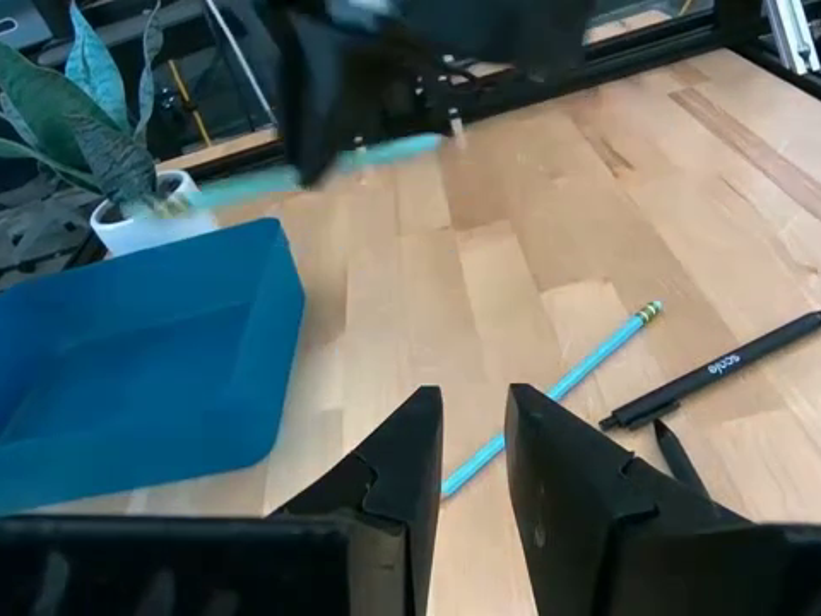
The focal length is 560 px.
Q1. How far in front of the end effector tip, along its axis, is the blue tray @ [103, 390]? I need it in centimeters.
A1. 28.4 cm

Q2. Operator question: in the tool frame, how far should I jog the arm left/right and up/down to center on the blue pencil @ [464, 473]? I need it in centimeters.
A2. 0.9 cm right and 12.3 cm down

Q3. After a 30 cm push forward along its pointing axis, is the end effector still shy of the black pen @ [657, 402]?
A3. no

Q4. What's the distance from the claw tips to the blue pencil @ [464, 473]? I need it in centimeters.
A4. 19.3 cm

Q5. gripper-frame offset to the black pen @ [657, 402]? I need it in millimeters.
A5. 109 mm right, 86 mm down and 157 mm forward

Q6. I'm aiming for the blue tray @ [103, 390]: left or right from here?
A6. left

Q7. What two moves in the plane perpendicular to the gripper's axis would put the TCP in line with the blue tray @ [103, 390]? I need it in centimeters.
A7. 26.2 cm left and 14.7 cm down

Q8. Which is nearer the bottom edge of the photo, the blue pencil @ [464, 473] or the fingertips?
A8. the blue pencil @ [464, 473]

